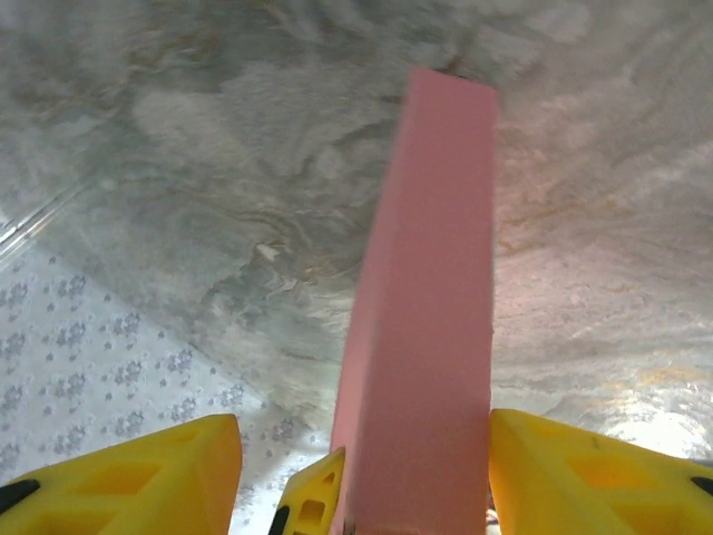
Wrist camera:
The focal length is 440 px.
### Taking depth into account, what's the distance between the paper box at (429, 301) and the surface at (128, 320), in cm? Round it.
82

### What's the additional depth of the surface at (128, 320) compared with the paper box at (429, 301), in cm? Round it.
69

### how far between the surface at (442, 368) and the surface at (198, 361)
(in cm) Round it.
80

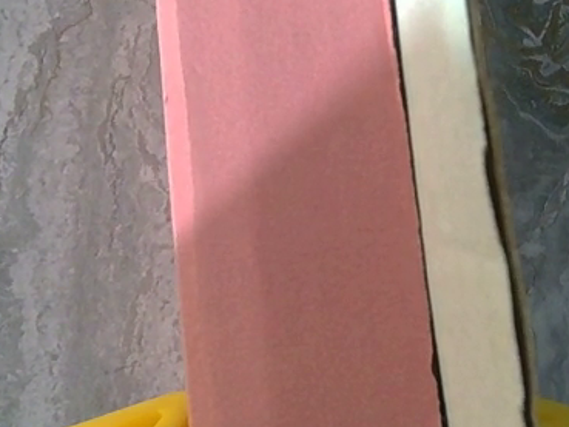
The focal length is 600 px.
### Taking depth into account, what's the distance between the surface at (233, 70) and the pale strip at (444, 205), in cm? Round it.
3

### how far between the surface at (454, 137) and the surface at (101, 136)
(in cm) Round it.
15

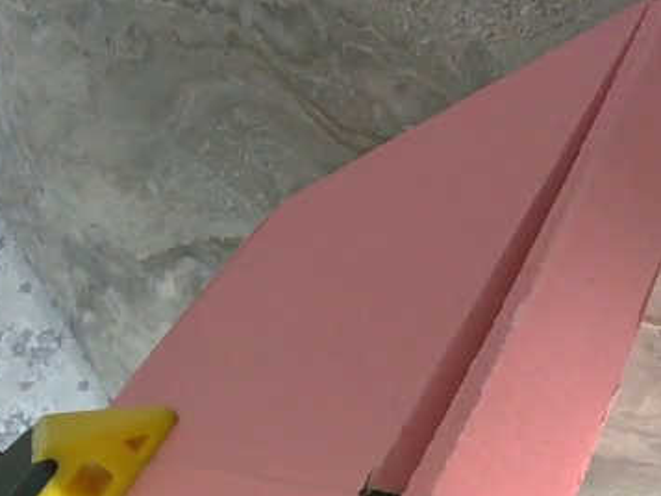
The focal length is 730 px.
### Taking depth into account, what's the distance between the surface at (486, 211) and the paper box at (411, 278), in cm? Round it.
2

### how far between the surface at (41, 228) and the surface at (454, 62)
(in cm) Round it.
52

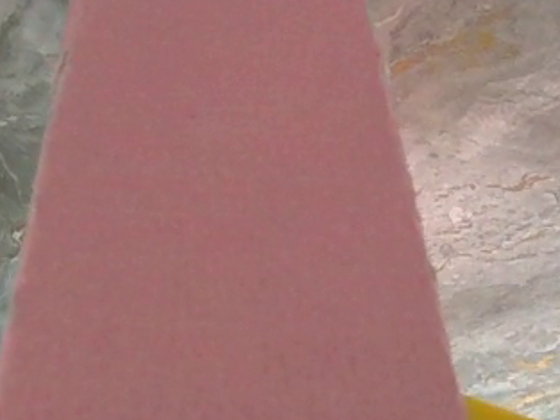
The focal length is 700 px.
### Taking depth into account, what's the distance between the paper box at (224, 168) and the surface at (419, 151), in cm? Round it.
15

### how far between the surface at (247, 83) and the surface at (460, 59)
(in cm) Round it.
12

